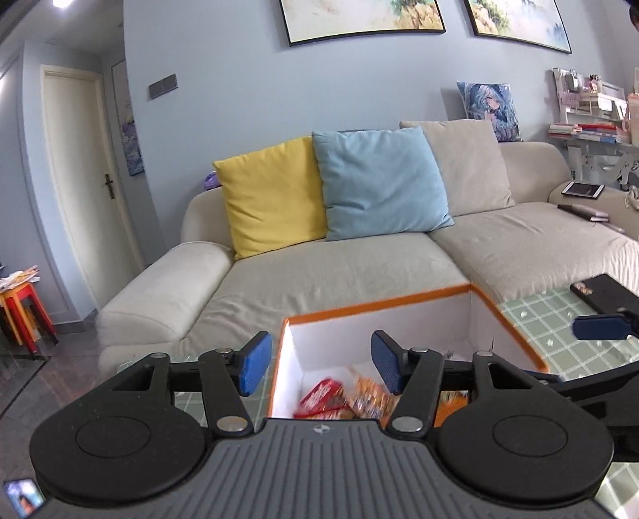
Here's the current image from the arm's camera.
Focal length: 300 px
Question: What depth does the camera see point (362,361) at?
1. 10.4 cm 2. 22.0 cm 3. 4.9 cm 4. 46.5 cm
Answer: 4

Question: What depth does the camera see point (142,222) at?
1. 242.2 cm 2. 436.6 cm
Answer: 1

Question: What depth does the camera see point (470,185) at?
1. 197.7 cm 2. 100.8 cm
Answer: 2

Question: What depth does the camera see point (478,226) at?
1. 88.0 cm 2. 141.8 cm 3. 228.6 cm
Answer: 1

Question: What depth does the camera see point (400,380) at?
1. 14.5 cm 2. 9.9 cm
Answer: 2

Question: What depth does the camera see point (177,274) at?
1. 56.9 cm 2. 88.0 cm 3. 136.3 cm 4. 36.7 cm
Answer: 2

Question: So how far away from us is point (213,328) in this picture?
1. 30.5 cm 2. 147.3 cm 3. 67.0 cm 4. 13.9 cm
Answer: 3

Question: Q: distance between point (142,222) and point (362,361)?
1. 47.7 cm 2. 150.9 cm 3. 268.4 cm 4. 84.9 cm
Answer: 3

